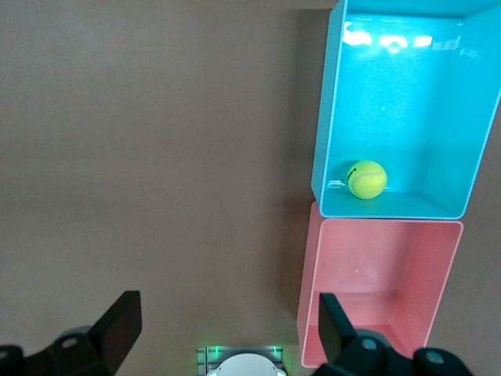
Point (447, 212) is 0.080 m above the work surface.
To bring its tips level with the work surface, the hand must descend 0.393 m.
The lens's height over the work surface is 0.528 m.
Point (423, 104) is 0.000 m above the work surface.
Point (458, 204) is 0.088 m above the work surface.
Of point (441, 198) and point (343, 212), point (441, 198) is lower.
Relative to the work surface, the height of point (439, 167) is 0.025 m.
